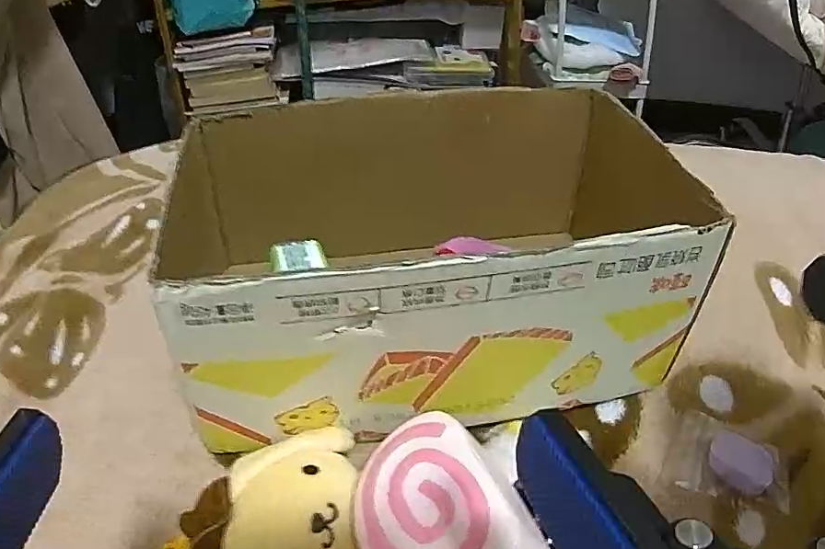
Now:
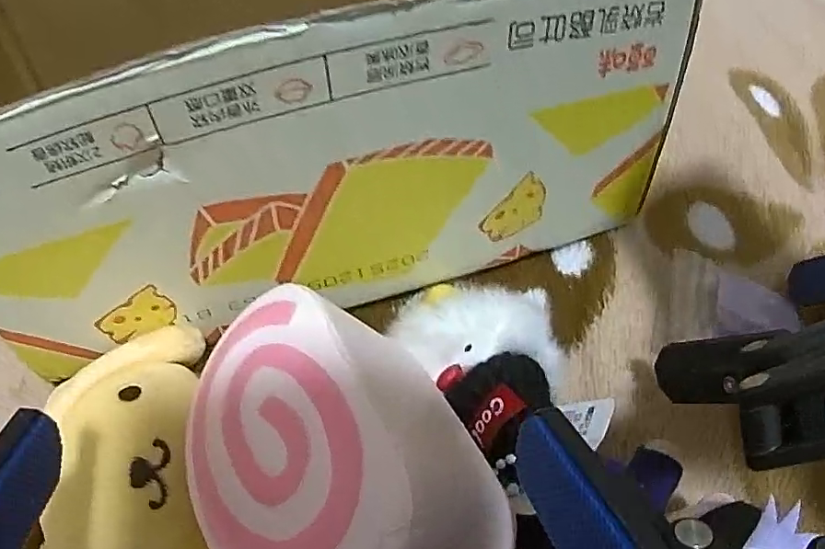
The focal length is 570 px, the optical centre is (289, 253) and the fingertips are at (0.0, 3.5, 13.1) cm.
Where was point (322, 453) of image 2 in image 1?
[463, 515]
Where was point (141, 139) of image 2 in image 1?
[367, 307]
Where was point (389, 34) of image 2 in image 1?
[530, 266]
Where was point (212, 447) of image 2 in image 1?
[380, 507]
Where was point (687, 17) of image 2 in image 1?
[716, 255]
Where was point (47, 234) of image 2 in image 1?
[274, 353]
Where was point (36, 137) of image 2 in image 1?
[300, 294]
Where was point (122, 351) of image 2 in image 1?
[297, 439]
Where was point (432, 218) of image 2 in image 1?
[523, 376]
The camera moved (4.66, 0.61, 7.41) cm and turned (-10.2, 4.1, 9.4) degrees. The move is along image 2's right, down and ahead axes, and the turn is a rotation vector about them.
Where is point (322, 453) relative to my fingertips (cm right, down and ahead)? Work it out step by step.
In image 1: (463, 515)
Lens distortion: too large to triangulate
Depth ≈ 10.0 cm
Right of the camera ≈ 0.6 cm
Down from the camera ≈ 3.7 cm
From the fingertips = (right, down, depth) - fingertips = (0.6, 3.7, 10.0) - (0.0, 3.5, 13.1) = (0.6, 0.2, -3.1) cm
Is that point where the fingertips would close? maybe
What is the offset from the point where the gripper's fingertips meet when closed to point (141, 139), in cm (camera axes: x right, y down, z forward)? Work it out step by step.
In image 1: (367, 307)
Lens distortion: small
With the camera's turn undone = (367, 307) rotated by (10.2, -4.1, -9.4) degrees = (325, 196)
Shift in x = 325 - 141 = 184 px
Pixels from centre = 325 - 289 = 36 px
Depth = (focal length · move right - pixels from centre · move ahead) / shift = (570 · 4.66 - 36 · 7.41) / 184 = (2656.2 - 266.76) / 184 = 2389.44 / 184 = 13.0 cm
Right of the camera ≈ -3.5 cm
Down from the camera ≈ -2.7 cm
From the fingertips = (right, down, depth) - fingertips = (-3.5, -2.7, 13.0) - (0.0, 3.5, 13.1) = (-3.5, -6.2, -0.1) cm
Is that point where the fingertips would close? no
